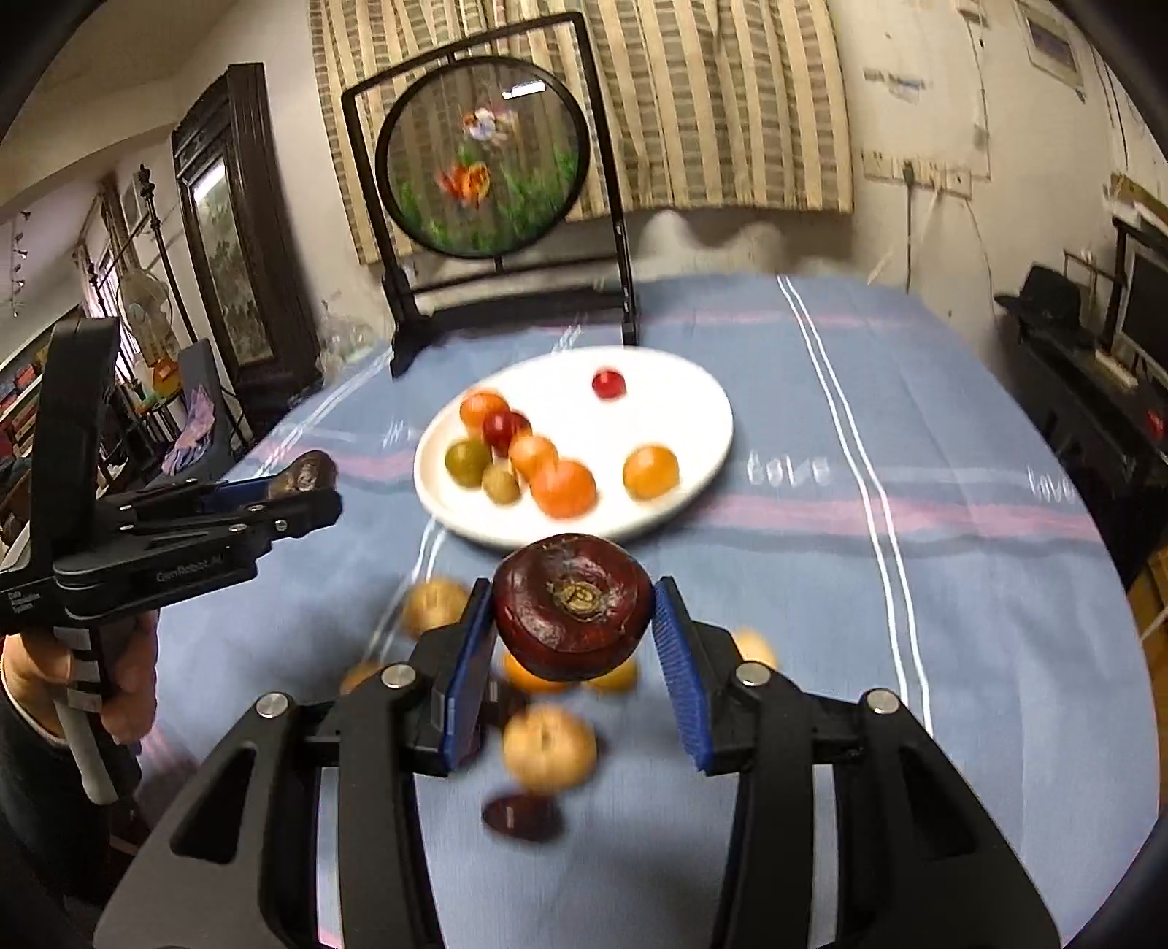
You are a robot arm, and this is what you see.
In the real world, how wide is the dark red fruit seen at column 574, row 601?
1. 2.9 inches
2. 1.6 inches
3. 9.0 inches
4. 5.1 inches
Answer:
2. 1.6 inches
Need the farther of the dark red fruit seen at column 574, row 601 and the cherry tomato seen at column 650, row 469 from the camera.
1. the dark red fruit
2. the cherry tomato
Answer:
2. the cherry tomato
